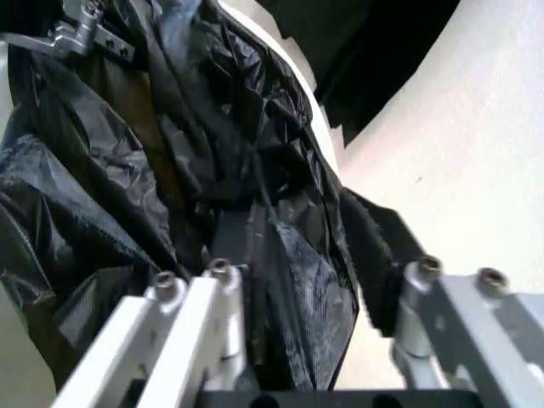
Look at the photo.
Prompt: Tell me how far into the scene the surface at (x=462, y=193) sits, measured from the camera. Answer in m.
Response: The depth is 0.378 metres.

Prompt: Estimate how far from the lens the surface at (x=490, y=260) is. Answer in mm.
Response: Roughly 380 millimetres.

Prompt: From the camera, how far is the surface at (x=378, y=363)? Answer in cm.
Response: Roughly 52.9 centimetres.

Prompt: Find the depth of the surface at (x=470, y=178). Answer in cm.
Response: Depth: 36.9 centimetres.

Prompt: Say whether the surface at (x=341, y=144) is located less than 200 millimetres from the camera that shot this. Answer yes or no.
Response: no

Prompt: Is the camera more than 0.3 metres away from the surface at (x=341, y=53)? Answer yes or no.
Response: yes

